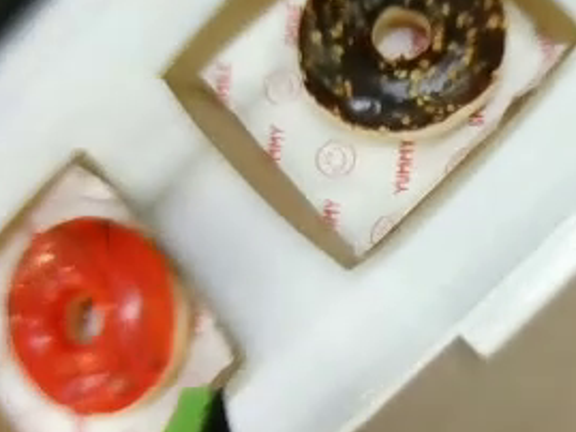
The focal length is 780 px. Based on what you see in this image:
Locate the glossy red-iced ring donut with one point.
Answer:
(88, 311)

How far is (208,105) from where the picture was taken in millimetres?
360

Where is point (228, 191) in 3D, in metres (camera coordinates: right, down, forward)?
(-0.029, -0.011, 0.369)

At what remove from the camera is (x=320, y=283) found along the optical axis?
1.144 ft

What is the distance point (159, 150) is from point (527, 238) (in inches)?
7.18

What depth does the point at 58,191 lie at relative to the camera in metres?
0.369

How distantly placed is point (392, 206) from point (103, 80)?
17.0 cm

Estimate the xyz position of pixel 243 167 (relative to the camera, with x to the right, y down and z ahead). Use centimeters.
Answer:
(-2.0, -2.1, 34.1)

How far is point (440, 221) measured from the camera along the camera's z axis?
1.100 ft

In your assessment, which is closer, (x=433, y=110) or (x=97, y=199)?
(x=433, y=110)

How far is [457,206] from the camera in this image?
13.14 inches

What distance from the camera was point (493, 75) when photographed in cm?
31.0

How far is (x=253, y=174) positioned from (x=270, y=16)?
81 millimetres

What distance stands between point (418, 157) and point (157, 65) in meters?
0.145

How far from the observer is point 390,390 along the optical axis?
322 mm

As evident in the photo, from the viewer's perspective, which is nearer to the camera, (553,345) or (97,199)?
(553,345)

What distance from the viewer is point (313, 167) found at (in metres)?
0.354
